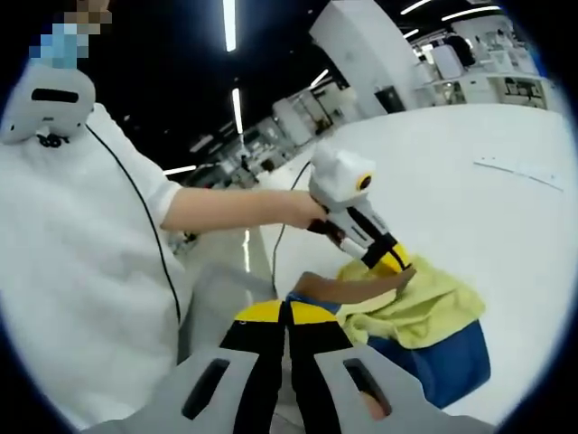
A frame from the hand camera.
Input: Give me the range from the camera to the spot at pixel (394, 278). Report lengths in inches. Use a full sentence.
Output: From the viewpoint of this photo, the spot at pixel (394, 278) is 7.4in away.
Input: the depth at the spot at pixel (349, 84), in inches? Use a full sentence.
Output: The camera is separated from the spot at pixel (349, 84) by 105.8in.
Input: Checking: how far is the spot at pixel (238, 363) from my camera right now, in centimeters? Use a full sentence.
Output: The estimated depth of the spot at pixel (238, 363) from the camera is 5.0cm.
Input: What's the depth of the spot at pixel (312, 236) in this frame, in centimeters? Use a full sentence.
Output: The camera is separated from the spot at pixel (312, 236) by 51.2cm.
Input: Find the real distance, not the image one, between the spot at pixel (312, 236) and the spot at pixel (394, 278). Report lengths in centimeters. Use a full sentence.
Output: In the real scene, the spot at pixel (312, 236) and the spot at pixel (394, 278) are separated by 33.0cm, point to point.
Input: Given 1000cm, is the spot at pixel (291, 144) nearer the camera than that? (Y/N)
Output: Y.
